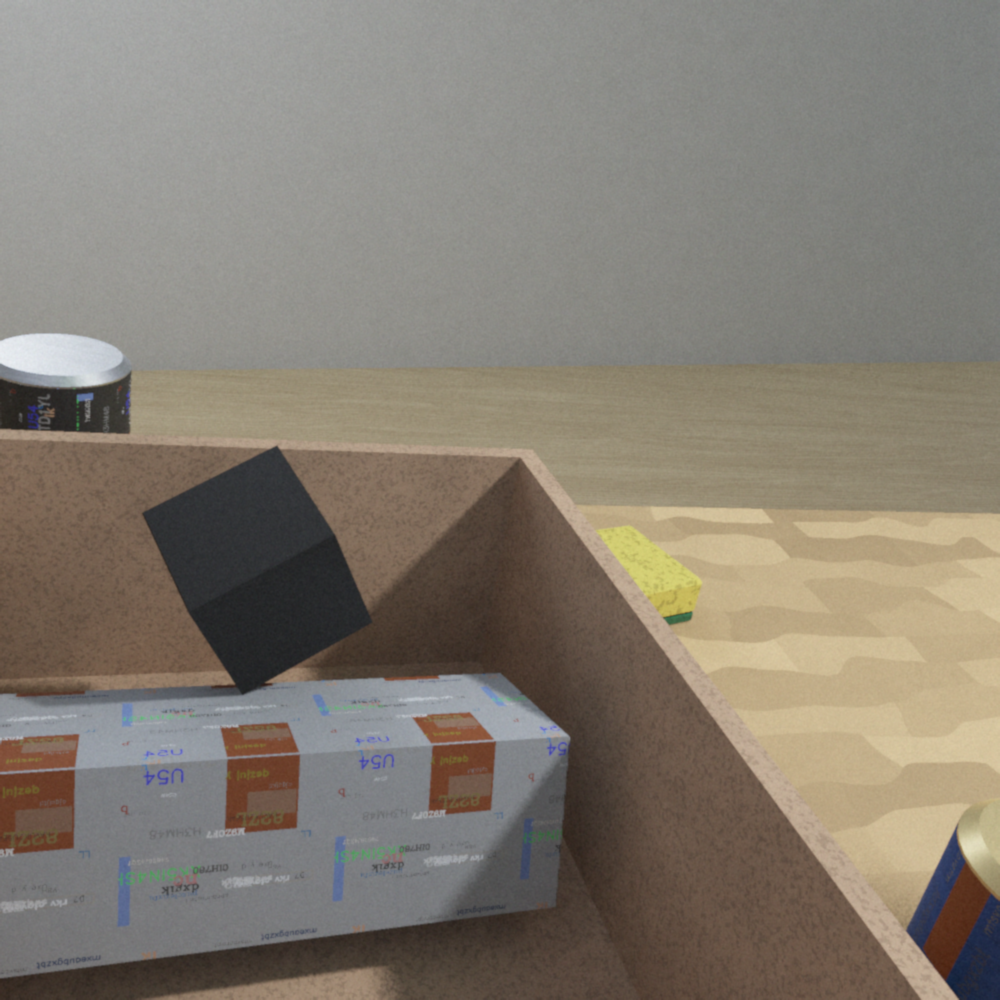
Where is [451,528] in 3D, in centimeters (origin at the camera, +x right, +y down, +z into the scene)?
(-2.3, 1.4, 48.6)

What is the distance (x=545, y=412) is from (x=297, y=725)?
254.0 cm

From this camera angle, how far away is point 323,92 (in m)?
2.517

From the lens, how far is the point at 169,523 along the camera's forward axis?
1.179ft

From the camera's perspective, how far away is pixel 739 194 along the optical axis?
130.08 inches

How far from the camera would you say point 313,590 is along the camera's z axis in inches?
14.02

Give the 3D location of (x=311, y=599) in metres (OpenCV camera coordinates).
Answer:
(-0.066, 0.035, 0.359)

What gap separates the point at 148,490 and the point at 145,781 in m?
0.160

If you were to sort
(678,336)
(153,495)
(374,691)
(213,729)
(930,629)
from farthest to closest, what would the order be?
(678,336), (930,629), (153,495), (374,691), (213,729)

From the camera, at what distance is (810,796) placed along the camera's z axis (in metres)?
0.482

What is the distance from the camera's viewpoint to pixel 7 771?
0.294 metres

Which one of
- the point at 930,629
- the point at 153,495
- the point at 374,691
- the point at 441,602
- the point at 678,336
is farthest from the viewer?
the point at 678,336

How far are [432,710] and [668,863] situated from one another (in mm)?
97

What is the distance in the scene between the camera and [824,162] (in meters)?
3.418

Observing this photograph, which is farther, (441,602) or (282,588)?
(441,602)

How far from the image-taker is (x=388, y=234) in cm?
277.4

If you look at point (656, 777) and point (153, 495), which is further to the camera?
point (153, 495)

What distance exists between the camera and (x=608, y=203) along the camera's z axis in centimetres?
307.4

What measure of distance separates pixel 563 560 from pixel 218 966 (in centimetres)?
19.9

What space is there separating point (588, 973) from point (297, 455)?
0.781 feet

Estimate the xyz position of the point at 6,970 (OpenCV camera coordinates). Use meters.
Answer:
(-0.146, 0.139, 0.301)

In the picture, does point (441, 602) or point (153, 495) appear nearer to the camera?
point (153, 495)

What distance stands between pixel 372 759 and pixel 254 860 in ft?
0.156
